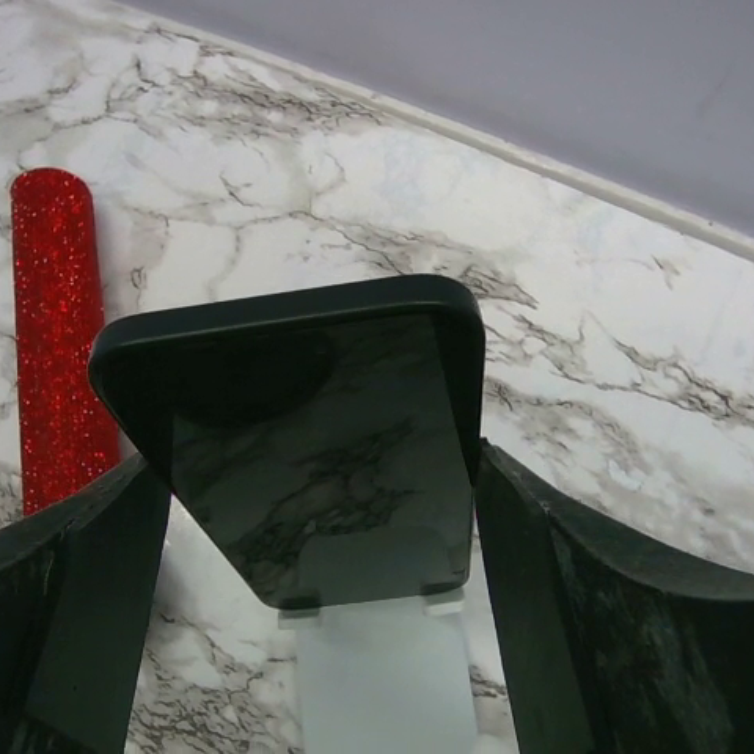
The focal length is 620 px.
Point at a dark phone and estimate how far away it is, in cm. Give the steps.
Pixel: (307, 420)
Edge pixels: (156, 469), (478, 426)
Apparent span = √((478 − 156)² + (469 − 426)²) = 325 px
True span ≈ 6.8 cm
Distance = focal length × true span ÷ apparent span = 620 × 6.8 ÷ 325 = 13.0 cm
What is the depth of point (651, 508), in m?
0.26
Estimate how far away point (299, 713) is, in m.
0.24
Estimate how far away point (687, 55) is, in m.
0.25
